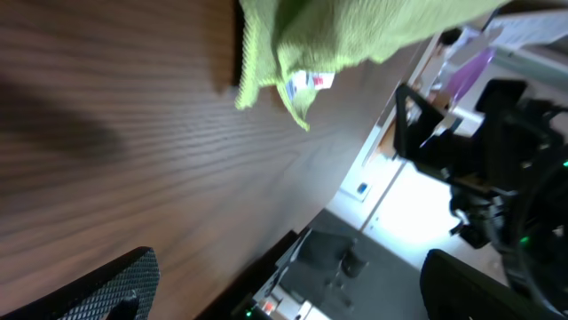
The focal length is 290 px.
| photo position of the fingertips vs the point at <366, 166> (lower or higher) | lower |
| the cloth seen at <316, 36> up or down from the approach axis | up |
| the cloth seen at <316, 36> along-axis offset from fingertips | 0.057 m |
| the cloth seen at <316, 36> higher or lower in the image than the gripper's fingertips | higher |
